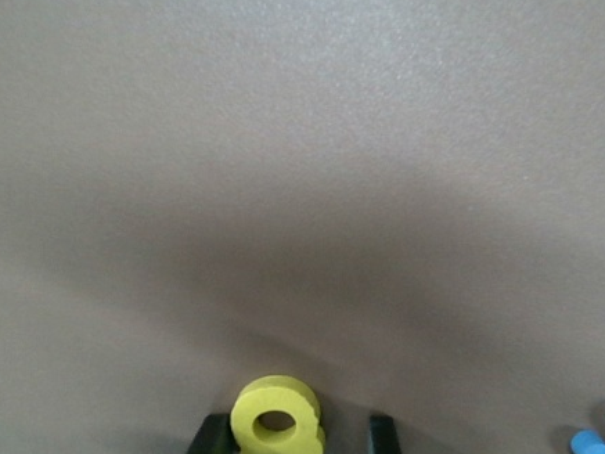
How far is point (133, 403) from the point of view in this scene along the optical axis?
15.3 cm

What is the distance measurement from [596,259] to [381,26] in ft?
0.273

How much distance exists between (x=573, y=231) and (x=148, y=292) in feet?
0.378

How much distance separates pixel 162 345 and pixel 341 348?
49 mm

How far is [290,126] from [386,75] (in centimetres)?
2.8

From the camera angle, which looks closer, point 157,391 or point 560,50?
point 560,50

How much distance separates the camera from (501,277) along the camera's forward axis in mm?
141

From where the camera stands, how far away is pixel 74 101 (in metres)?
0.140

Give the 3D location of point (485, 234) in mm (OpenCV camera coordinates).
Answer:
(48, 2, 140)

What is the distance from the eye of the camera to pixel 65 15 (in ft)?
0.449

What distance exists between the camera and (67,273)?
14.8cm

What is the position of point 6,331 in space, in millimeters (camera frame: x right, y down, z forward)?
(-82, 29, 151)

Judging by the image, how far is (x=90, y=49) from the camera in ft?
0.452

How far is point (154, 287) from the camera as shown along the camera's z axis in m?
0.147

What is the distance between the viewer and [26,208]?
0.145 meters

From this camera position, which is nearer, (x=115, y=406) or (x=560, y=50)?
(x=560, y=50)

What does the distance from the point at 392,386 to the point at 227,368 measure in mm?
46

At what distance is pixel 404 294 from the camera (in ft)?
0.471

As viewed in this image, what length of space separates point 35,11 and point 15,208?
0.164ft

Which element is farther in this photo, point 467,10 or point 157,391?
point 157,391

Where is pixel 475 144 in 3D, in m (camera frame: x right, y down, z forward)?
(0.044, -0.021, 0.136)
